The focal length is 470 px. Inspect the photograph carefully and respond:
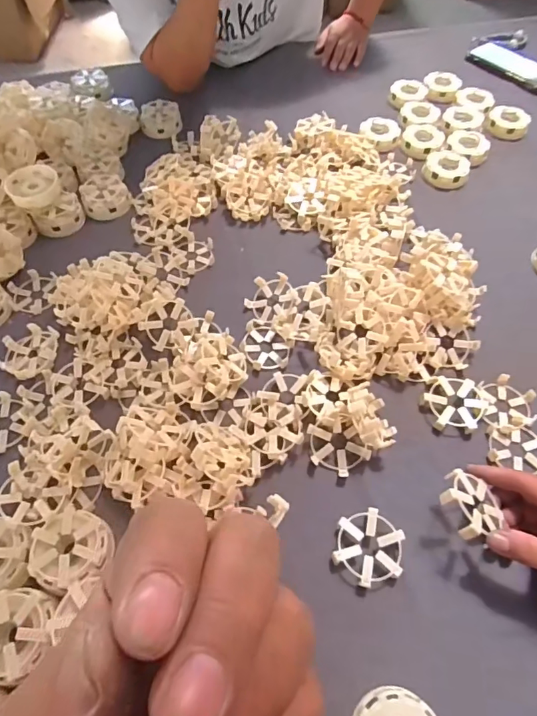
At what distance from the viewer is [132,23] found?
75.9 centimetres

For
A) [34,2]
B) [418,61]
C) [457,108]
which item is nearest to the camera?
[457,108]

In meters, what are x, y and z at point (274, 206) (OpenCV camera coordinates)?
(0.008, -0.214, 0.656)

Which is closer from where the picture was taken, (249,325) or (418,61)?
(249,325)

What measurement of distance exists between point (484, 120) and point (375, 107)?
18.2 centimetres

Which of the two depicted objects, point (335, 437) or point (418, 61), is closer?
point (335, 437)

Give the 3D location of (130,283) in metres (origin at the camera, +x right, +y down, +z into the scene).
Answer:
(-0.164, -0.089, 0.556)

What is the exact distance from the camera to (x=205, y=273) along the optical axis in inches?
23.99

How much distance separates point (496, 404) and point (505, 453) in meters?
0.058

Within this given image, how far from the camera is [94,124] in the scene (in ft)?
2.311

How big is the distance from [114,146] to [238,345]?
409mm

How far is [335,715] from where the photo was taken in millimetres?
369

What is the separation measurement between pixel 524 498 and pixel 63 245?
25.29 inches

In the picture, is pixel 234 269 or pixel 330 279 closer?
pixel 330 279

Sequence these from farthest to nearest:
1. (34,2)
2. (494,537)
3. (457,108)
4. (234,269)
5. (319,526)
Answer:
1. (34,2)
2. (457,108)
3. (234,269)
4. (319,526)
5. (494,537)

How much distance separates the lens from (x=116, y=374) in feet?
1.671

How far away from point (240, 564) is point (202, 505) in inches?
12.63

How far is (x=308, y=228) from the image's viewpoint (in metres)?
0.640

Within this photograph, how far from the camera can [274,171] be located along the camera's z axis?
66.4 cm

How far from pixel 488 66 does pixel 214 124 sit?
57.4 cm

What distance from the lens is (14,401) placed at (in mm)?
503

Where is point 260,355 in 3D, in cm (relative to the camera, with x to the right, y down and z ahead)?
(-1.0, -0.3, 53.5)

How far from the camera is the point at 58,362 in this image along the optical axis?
1.753ft
